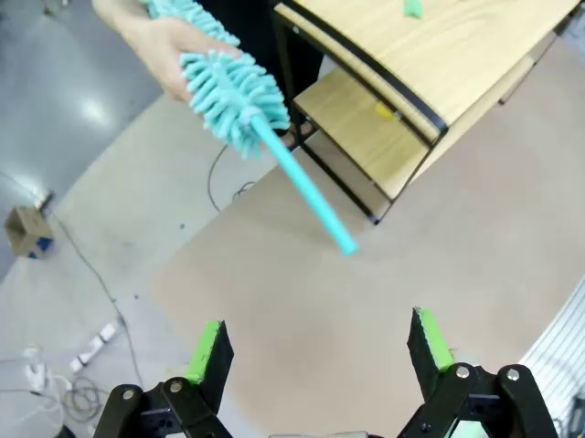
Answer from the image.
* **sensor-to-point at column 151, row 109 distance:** 66 inches
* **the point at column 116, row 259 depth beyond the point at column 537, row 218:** 39 inches
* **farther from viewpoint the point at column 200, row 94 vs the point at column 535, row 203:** the point at column 535, row 203
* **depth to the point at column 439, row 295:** 21 inches
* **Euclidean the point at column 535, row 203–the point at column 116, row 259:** 68 inches
